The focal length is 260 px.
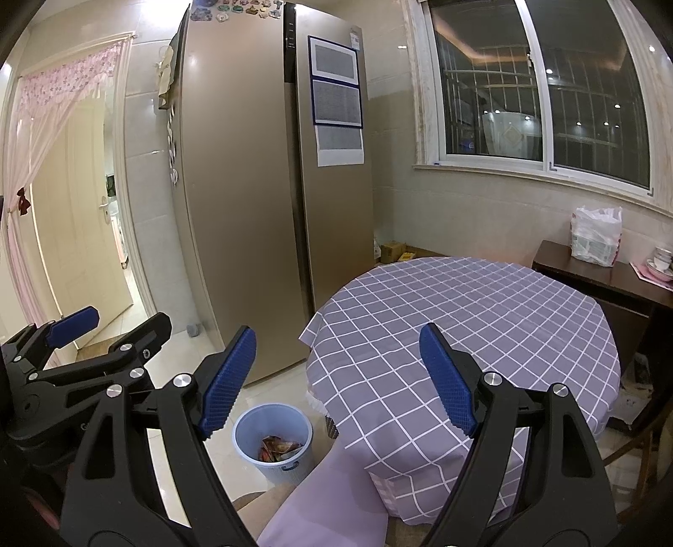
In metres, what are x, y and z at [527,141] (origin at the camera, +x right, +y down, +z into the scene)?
(1.048, -0.655, 1.040)

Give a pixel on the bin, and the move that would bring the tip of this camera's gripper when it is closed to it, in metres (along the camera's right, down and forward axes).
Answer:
(274, 438), offset (-0.228, 0.595, 0.609)

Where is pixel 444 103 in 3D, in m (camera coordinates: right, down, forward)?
(0.667, -0.983, 1.320)

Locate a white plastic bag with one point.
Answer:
(595,236)

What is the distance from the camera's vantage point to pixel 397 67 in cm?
131.7

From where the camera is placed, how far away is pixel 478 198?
123.3 centimetres

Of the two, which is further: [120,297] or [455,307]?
[120,297]

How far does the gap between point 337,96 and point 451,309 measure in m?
1.038

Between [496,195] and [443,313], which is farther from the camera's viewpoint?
[496,195]

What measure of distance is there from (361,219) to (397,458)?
3.867 ft

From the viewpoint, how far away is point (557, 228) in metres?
0.915

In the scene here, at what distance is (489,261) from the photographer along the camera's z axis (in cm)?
60.1

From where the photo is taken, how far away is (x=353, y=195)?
1.220 m

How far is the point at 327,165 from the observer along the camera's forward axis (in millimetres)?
1076

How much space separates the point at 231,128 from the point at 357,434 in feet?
3.061

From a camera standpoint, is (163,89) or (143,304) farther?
(143,304)

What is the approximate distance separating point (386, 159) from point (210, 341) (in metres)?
1.628

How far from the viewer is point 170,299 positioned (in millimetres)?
1413

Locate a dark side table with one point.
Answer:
[589,274]

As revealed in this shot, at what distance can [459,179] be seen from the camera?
1287 millimetres

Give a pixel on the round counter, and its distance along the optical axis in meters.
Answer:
(463, 320), 0.383 meters
